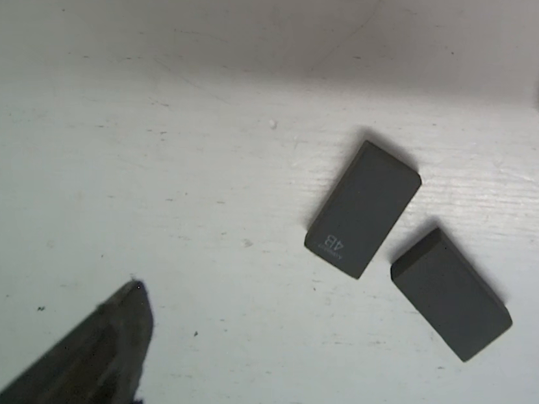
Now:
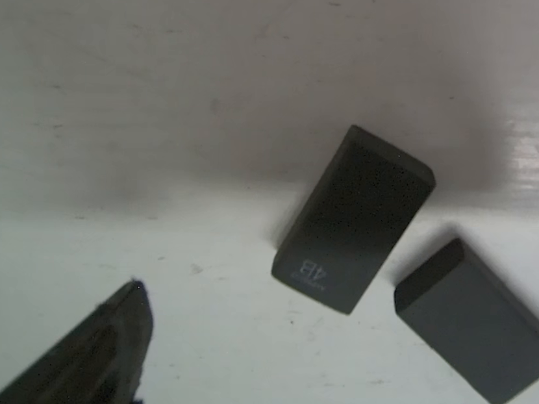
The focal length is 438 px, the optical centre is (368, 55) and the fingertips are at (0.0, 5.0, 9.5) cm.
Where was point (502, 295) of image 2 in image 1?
[471, 274]
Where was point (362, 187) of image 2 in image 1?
[371, 186]
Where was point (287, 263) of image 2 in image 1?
[315, 237]
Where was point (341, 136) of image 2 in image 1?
[357, 148]
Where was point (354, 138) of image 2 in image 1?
[366, 150]
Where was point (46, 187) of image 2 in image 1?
[149, 176]
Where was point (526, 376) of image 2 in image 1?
[486, 337]
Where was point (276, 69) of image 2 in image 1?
[316, 100]
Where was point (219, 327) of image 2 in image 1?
[260, 290]
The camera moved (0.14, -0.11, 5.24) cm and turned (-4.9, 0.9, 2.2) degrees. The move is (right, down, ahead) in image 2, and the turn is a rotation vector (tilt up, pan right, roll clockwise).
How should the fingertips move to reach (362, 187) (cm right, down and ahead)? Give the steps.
Match in image 1: (371, 186)
Lens distortion: small, but non-square pixels can throw off triangulation
Depth by eye ≈ 11.0 cm
Right of the camera ≈ -0.2 cm
Down from the camera ≈ 3.1 cm
From the fingertips = (right, down, depth) - fingertips = (-0.2, 3.1, 11.0) - (0.0, 5.0, 9.5) = (-0.2, -1.9, 1.5) cm
Would closing now pinch that exact spot? no
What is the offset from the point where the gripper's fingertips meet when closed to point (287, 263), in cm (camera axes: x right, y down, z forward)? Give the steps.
Match in image 1: (315, 237)
Lens distortion: small
Corrected for the turn = (315, 237) rotated by (4.9, -0.9, -2.2) degrees = (316, 197)
Disparity in y = 197 - 263 = -66 px
Pixels from centre = 197 - 55 = 142 px
Depth = (focal length · move down - pixels from centre · move ahead) / disparity = (438 · (-0.11) - 142 · 5.24) / (-66) = (-48.18 - 744.08) / (-66) = -792.26 / (-66) = 12.0 cm
Right of the camera ≈ -2.2 cm
Down from the camera ≈ 5.3 cm
From the fingertips = (right, down, depth) - fingertips = (-2.2, 5.3, 12.0) - (0.0, 5.0, 9.5) = (-2.2, 0.3, 2.5) cm
Would closing now pinch that exact spot? no
